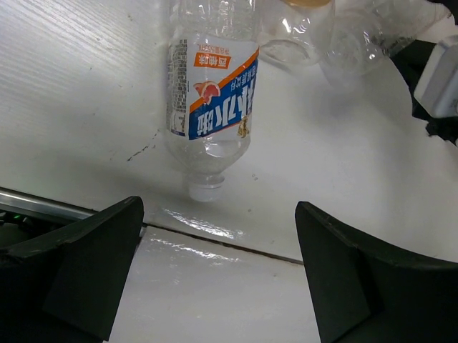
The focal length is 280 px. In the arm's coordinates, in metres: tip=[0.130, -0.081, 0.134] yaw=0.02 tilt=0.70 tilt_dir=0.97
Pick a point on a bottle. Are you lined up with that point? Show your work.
Bottle: at (213, 50)
Where the gripper would land if lowered vertically: (162, 150)
Error right in the image ≈ 0.025 m
Error up in the image ≈ 0.082 m
Image right, in the arm's axes = (cos(yaw), sin(yaw)) = (cos(0.02), sin(0.02)) = (1.000, 0.020)
Image up, in the arm's axes = (-sin(yaw), cos(yaw)) = (-0.020, 1.000)
Move = error right * image right + error up * image up = 0.025 * (1.000, 0.020) + 0.082 * (-0.020, 1.000) = (0.023, 0.083) m
New position = tip + move = (0.130, -0.081) + (0.023, 0.083) = (0.153, 0.002) m
Length of the move = sqrt(0.023^2 + 0.083^2) = 0.086 m
Lined up (within 0.02 m)? 0.086 >= 0.02, so no
